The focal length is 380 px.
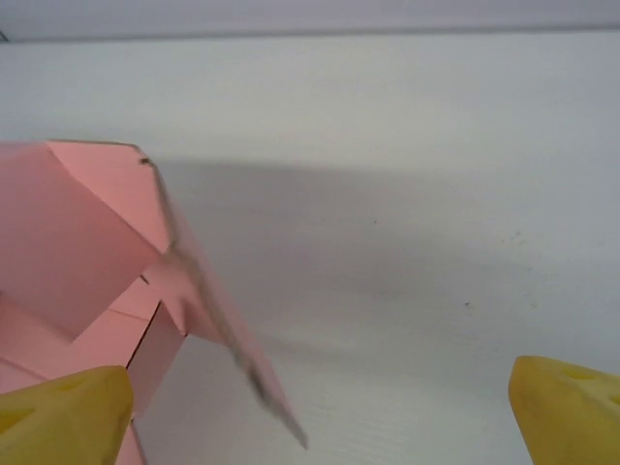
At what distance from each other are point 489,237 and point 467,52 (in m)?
0.23

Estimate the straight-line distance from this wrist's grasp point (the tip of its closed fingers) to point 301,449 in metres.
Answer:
0.17

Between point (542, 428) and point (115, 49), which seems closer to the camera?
point (542, 428)

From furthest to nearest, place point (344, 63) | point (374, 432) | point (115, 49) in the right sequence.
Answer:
point (115, 49), point (344, 63), point (374, 432)

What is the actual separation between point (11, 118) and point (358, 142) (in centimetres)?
43.1

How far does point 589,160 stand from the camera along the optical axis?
313 millimetres

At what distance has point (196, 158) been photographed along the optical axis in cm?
38.0

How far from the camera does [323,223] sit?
1.042 ft

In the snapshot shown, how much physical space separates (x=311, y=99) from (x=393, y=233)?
0.19m

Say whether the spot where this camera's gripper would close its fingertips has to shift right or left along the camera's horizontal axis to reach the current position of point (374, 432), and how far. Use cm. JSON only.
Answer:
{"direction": "right", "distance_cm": 3.7}

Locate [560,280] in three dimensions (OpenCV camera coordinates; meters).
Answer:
(0.175, 0.034, 0.265)

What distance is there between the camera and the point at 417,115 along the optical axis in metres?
0.37

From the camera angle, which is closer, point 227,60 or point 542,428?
point 542,428

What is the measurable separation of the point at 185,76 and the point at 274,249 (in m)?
0.28

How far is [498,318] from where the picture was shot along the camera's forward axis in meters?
0.26

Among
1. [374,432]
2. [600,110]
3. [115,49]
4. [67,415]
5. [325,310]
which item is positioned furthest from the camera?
[115,49]

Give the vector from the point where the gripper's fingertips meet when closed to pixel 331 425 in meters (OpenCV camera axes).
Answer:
(0.011, 0.086, 0.143)

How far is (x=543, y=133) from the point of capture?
0.34 m

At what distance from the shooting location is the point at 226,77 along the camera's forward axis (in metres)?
0.45

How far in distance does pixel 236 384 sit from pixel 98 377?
0.19 m

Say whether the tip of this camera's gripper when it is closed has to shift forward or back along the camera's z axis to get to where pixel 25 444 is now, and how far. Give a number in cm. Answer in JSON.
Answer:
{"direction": "back", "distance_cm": 3.1}

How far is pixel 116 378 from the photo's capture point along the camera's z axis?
89mm

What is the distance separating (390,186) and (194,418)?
9.18 inches

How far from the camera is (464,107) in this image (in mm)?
365

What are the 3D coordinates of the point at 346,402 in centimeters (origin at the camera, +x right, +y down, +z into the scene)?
(2.2, 11.0, 24.3)

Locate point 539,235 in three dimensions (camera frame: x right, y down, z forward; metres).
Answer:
(0.172, 0.003, 0.285)

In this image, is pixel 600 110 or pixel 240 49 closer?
pixel 600 110
